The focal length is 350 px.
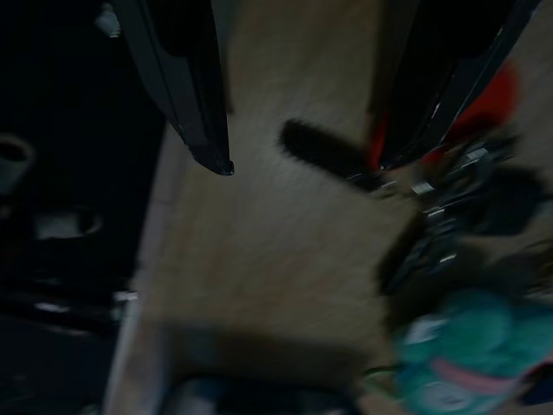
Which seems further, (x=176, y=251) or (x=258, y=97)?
(x=176, y=251)

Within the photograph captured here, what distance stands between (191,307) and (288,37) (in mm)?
152

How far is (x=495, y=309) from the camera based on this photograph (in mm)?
158

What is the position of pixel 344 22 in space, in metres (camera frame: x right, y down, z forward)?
(0.022, -0.061, 0.113)

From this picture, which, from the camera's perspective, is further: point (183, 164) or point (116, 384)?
point (116, 384)

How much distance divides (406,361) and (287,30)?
0.175 m

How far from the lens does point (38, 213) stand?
164mm

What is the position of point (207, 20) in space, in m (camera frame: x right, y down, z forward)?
(-0.016, -0.044, 0.082)

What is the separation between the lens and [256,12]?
0.366 ft

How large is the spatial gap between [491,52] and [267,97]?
0.077 metres

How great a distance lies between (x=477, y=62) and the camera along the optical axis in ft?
0.219

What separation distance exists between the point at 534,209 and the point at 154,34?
155mm

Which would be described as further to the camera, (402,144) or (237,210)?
(237,210)

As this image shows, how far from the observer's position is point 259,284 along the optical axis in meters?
0.188

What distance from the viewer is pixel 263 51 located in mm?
119

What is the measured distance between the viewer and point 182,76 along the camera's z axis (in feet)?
0.232

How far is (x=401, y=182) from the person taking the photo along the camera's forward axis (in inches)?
5.79
